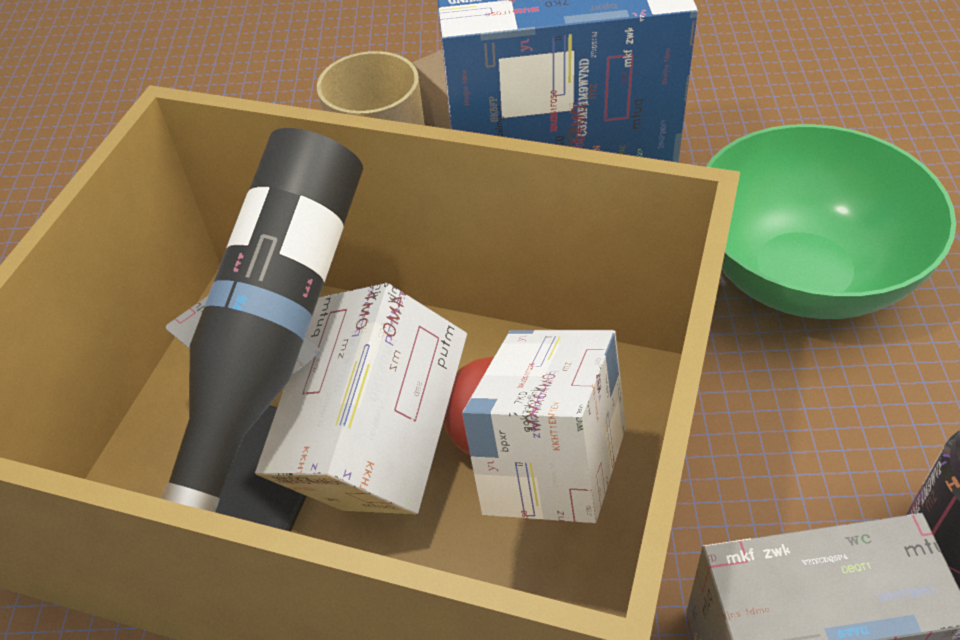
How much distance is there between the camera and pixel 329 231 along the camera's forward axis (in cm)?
57.0

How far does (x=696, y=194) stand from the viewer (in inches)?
23.04

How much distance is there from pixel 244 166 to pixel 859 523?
0.460 metres

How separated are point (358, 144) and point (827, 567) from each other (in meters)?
0.381

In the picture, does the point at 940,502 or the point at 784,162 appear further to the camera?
the point at 784,162

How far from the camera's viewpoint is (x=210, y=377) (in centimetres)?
53.3

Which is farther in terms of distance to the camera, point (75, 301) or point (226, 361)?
point (75, 301)

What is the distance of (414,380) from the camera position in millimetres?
592

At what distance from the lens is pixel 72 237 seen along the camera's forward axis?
603mm

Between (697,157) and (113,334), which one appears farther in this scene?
(697,157)

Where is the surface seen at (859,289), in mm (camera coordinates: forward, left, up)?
(727, -284, 23)

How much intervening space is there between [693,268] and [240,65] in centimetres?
55.4

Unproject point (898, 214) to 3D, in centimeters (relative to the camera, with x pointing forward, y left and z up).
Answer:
(73.9, -31.9, 8.0)

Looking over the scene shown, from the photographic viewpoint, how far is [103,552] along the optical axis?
0.504m

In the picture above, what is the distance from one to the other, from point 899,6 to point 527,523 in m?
0.685

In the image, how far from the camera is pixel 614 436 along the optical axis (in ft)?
1.823

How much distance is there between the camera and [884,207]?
74.9 cm
